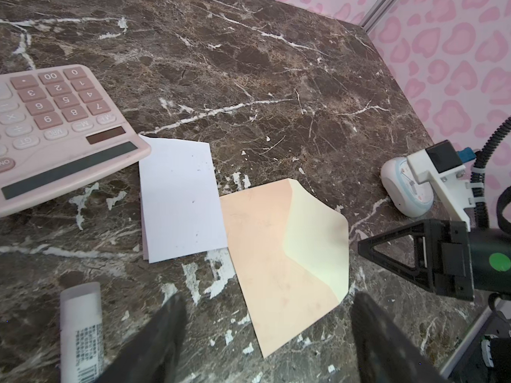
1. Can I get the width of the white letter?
8.3 cm
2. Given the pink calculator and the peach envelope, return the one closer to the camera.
The pink calculator
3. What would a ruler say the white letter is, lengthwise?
12.4 cm
